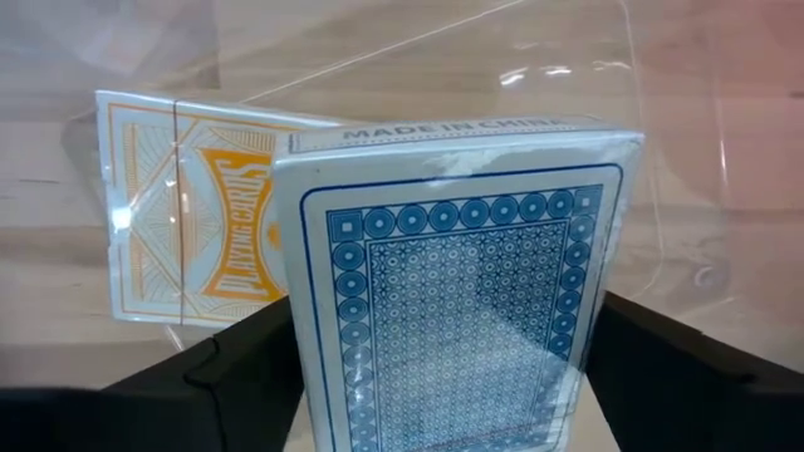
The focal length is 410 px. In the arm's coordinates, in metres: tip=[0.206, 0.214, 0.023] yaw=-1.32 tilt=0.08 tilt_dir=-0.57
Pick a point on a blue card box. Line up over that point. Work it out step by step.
Blue card box: pixel (454, 289)
Spot straight below the gripper: (443, 300)
Gap right in the picture ≈ -0.003 m
Gap up in the picture ≈ 0.017 m
Picture right, in the arm's axes = (cos(yaw), sin(yaw)) = (cos(-1.32), sin(-1.32)) = (0.248, -0.969)
Picture up, in the arm's axes = (-sin(yaw), cos(yaw)) = (0.969, 0.248)
Move = gap right × picture right + gap up × picture up = -0.003 × (0.248, -0.969) + 0.017 × (0.969, 0.248) = (0.016, 0.007) m
Goal = tip + move = (0.206, 0.214) + (0.016, 0.007) = (0.222, 0.221) m
Distance to move = √(0.016² + 0.007²) = 0.017 m
Lined up before the move (within 0.02 m)? 0.017 < 0.02, so yes
